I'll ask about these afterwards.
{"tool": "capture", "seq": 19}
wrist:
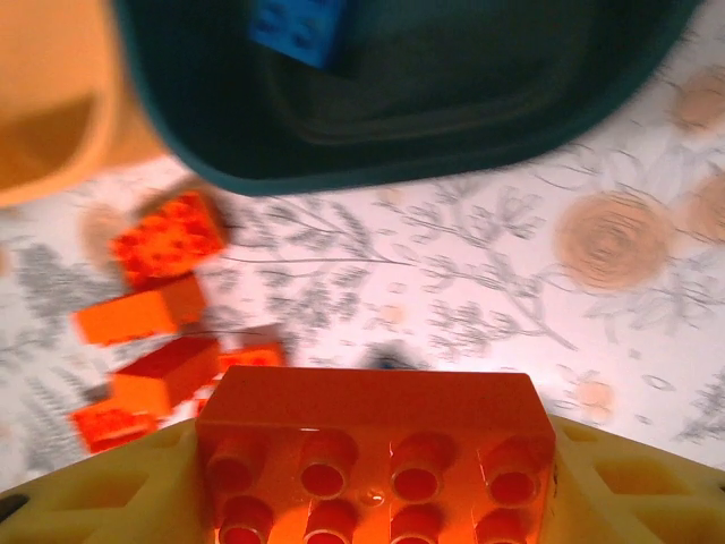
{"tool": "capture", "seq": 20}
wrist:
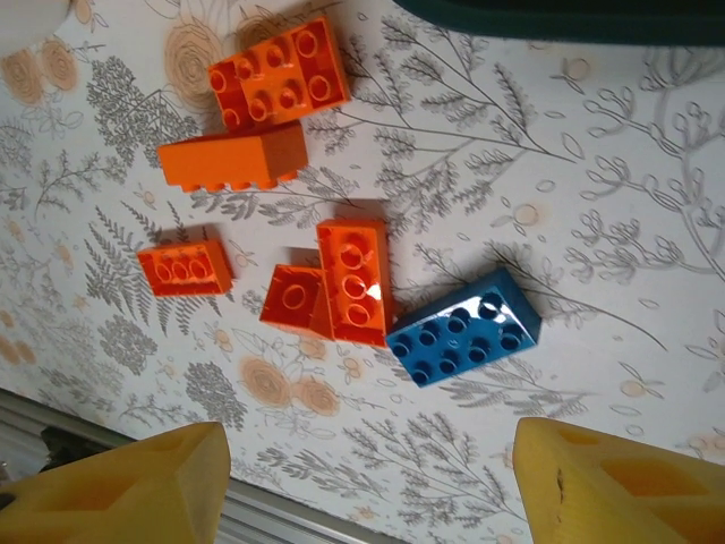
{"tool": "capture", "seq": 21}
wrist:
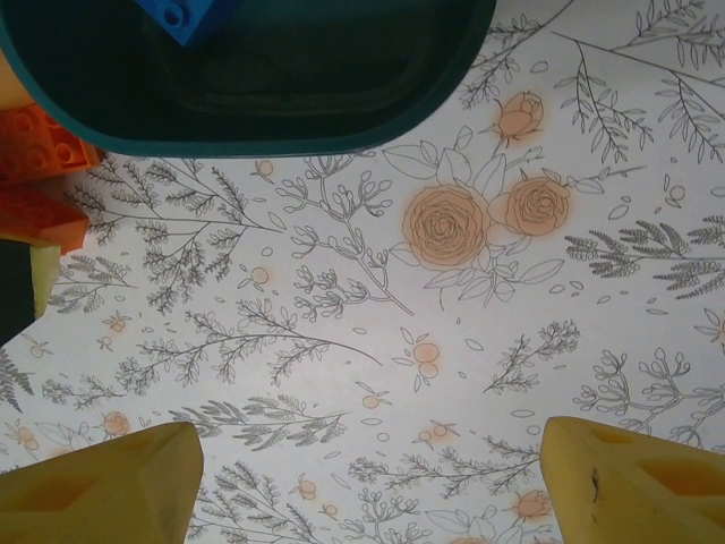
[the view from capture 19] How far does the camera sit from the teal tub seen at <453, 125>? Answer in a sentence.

The depth is 173 mm.

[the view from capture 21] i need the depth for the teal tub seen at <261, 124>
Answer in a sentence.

It's 191 mm away.

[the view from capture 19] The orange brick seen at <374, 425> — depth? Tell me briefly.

Maybe 75 mm.

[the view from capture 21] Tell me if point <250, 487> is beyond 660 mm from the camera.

no

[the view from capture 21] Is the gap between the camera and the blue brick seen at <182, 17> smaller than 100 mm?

no

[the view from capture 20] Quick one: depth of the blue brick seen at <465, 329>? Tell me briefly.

186 mm or so.

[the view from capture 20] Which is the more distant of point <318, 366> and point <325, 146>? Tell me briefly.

Probably point <318, 366>.

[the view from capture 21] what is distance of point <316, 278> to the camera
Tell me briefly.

224 mm or so.

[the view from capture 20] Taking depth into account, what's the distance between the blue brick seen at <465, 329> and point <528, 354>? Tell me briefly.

Roughly 40 mm in a straight line.

